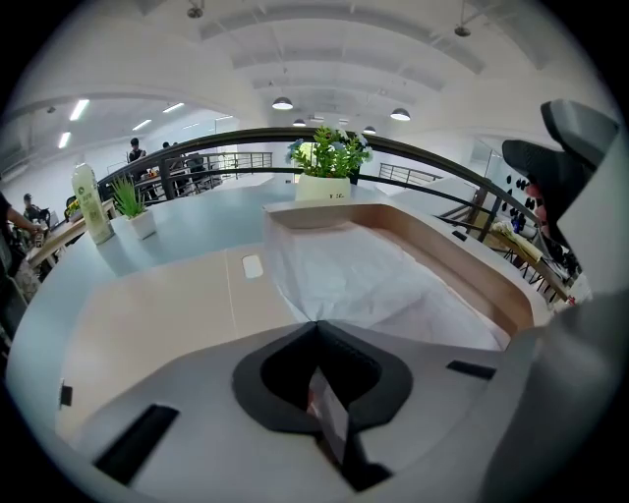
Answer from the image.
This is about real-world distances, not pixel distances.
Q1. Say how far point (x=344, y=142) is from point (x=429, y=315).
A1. ~30.4 centimetres

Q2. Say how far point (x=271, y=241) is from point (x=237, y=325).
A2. ~10.8 centimetres

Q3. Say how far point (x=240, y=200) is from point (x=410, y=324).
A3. ~42.9 centimetres

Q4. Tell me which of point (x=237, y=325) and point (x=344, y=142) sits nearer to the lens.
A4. Going with point (x=237, y=325).

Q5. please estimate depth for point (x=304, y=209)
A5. About 17.7 centimetres from the camera.

